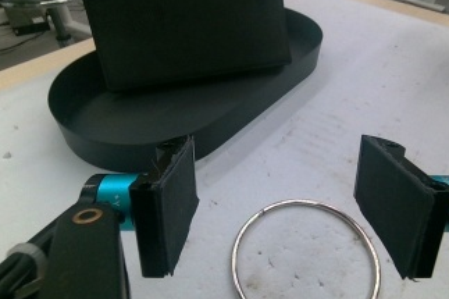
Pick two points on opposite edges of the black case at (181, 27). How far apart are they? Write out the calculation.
Real size ≈ 18.4 cm
Edges: (94, 39), (284, 15)
Size in the image = √((284 - 94)² + (39 - 15)²) = 192 px
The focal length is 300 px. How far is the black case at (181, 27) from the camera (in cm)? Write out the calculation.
Distance = focal length × real size / size in the image = 300 × 18.4 / 192 = 28.8 cm
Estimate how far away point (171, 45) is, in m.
0.28
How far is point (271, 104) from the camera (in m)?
0.28
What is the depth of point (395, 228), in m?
0.08
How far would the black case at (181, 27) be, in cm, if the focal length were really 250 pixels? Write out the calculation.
Distance = focal length × real size / size in the image = 250 × 18.4 / 192 = 24.0 cm
